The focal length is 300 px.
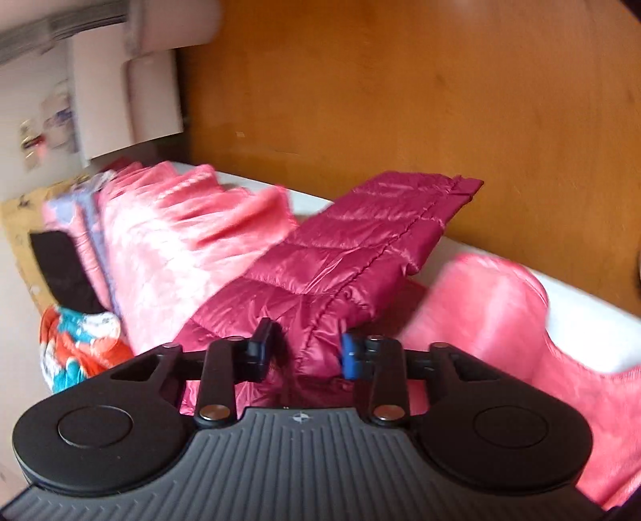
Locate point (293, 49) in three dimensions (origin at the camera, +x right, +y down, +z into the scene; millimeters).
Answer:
(-38, -423, 492)

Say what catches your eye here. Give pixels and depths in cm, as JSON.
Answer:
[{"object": "wooden floor", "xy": [441, 100], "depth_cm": 37.1}]

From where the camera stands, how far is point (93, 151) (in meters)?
0.697

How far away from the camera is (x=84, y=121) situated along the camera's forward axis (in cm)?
64.0

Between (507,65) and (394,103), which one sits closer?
(507,65)

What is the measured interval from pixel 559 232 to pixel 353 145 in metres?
0.383

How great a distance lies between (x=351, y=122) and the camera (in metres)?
0.495

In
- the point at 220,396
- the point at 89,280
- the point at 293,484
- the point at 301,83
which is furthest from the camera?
the point at 89,280

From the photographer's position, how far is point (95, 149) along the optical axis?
700mm

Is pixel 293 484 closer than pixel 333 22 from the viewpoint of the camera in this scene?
Yes

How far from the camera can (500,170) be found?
0.358m

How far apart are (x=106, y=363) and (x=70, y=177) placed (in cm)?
77.0

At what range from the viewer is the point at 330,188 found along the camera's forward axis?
60.2 centimetres

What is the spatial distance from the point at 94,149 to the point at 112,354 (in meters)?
0.704

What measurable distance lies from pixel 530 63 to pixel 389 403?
444 mm

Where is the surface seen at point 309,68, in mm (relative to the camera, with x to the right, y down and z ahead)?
(-5, -369, 491)

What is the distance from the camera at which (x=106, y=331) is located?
0.869 meters

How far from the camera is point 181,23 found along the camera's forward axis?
1.715 feet
